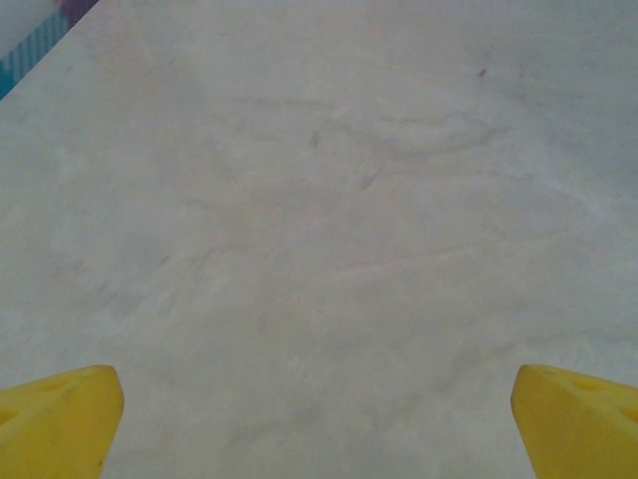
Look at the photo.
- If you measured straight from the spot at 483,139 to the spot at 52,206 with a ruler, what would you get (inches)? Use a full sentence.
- The spot at 483,139 and the spot at 52,206 sit about 9.2 inches from each other.
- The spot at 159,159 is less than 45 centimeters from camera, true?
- Yes
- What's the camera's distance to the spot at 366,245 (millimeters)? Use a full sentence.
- From the lens, the spot at 366,245 is about 176 millimeters away.
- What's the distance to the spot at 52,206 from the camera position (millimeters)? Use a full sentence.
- Looking through the camera, the spot at 52,206 is about 207 millimeters away.
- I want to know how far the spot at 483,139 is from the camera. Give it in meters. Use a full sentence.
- The z-distance from the camera to the spot at 483,139 is 0.207 meters.
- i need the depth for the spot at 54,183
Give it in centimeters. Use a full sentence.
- Measured from the camera, the spot at 54,183 is 21.6 centimeters away.
